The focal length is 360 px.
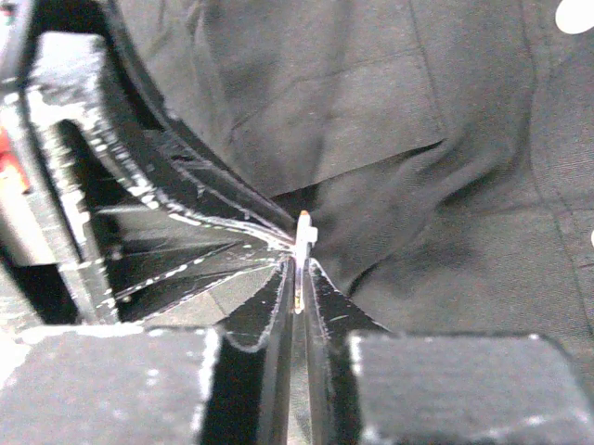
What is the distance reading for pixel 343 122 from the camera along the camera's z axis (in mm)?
143

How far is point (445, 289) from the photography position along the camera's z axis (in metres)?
0.14

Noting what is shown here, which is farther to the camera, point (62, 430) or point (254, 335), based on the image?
point (254, 335)

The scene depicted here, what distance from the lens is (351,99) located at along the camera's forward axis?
0.14 metres

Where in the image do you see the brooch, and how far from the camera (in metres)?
(304, 233), 0.149 metres

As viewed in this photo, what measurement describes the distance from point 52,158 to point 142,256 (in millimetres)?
59

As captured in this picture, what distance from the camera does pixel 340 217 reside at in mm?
150

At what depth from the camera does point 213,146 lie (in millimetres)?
179

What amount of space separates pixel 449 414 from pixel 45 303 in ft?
0.36

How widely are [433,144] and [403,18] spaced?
4.5 cm

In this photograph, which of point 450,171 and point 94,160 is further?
point 450,171

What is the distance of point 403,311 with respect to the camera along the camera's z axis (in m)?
0.15

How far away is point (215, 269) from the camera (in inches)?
5.59

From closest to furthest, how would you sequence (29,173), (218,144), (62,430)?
(62,430) < (29,173) < (218,144)

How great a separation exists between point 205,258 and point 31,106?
0.08 m

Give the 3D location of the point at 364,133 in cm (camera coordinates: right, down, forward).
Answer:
(2.4, -3.6, 14.0)

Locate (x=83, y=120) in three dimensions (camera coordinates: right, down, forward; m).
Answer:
(-0.039, -0.019, 0.064)

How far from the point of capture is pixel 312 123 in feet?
0.49
